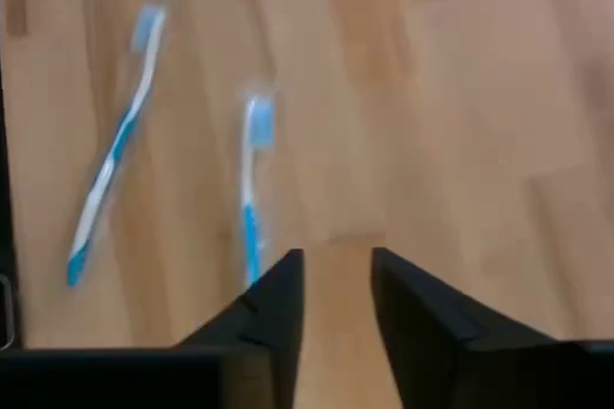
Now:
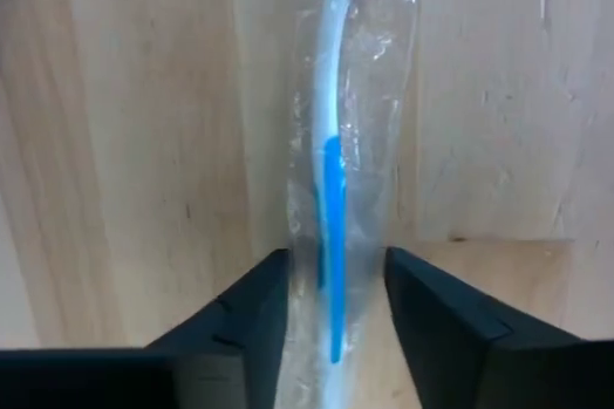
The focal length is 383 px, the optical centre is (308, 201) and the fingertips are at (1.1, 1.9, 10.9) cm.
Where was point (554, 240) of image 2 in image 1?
[377, 232]
